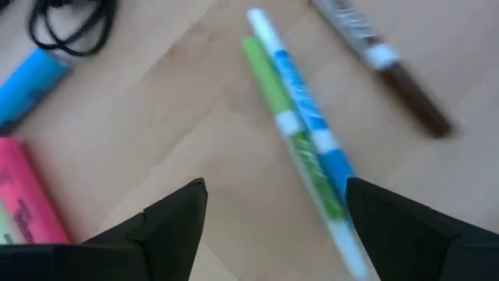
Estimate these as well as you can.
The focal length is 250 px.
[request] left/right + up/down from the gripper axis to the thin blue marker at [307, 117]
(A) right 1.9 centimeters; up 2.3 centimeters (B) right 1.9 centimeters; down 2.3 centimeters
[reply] A
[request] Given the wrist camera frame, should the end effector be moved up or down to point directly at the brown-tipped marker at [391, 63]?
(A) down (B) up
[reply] B
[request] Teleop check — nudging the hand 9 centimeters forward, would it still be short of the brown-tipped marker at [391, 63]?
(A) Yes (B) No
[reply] B
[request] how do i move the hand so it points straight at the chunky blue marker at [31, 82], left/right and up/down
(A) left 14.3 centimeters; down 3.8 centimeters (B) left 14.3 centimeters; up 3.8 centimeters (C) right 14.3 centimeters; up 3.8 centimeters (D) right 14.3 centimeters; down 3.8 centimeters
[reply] B
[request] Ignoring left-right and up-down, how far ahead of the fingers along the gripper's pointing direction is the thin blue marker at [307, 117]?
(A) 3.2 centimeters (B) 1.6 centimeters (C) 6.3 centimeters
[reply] A
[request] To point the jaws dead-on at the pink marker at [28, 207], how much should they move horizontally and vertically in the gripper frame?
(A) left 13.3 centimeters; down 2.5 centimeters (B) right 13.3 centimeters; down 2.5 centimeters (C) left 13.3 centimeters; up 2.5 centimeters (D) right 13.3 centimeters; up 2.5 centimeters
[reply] A
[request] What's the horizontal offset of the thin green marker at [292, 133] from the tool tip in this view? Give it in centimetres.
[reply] right 1.1 centimeters
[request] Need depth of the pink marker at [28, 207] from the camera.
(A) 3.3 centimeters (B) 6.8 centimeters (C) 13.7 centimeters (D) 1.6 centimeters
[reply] C
